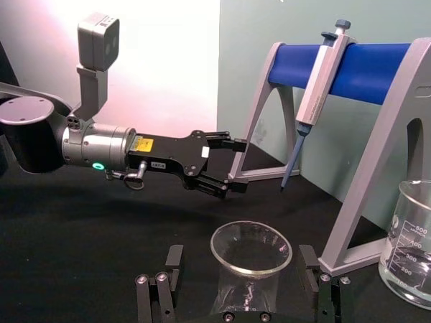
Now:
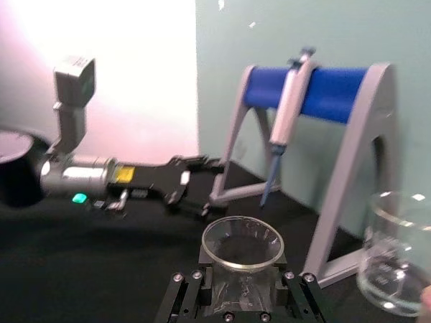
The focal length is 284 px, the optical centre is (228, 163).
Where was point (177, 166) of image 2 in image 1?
[199, 138]
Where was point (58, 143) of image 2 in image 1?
[79, 108]
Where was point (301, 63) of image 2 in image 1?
[335, 37]
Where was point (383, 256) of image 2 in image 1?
[408, 247]
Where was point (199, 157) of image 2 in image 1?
[219, 133]
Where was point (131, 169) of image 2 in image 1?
[151, 140]
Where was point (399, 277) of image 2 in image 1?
[424, 270]
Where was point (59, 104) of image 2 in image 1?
[81, 66]
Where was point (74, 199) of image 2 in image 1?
[94, 165]
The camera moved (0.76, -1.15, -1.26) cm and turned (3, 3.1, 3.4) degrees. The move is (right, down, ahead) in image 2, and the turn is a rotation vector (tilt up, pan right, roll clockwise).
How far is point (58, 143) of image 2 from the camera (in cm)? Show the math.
Match in image 1: (79, 108)
Lens distortion: small
Corrected for the turn = (79, 108) rotated by (-3, -3.1, -3.4) degrees = (57, 131)
Shift in y = 131 - 143 = -12 px
Pixels from centre = 131 - 163 = -32 px
Depth = (focal length × move down - pixels from centre × move ahead) / shift = (284 × (-1.15) - (-32) × (-1.26)) / (-12) = (-326.6 - 40.32) / (-12) = -366.92 / (-12) = 30.6 cm
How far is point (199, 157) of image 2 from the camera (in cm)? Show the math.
Match in image 1: (219, 133)
Lens distortion: small
Corrected for the turn = (219, 133) rotated by (-3, -3.1, -3.4) degrees = (202, 149)
Shift in y = 149 - 157 = -8 px, too small to triangulate
Depth by eye ≈ 41.0 cm
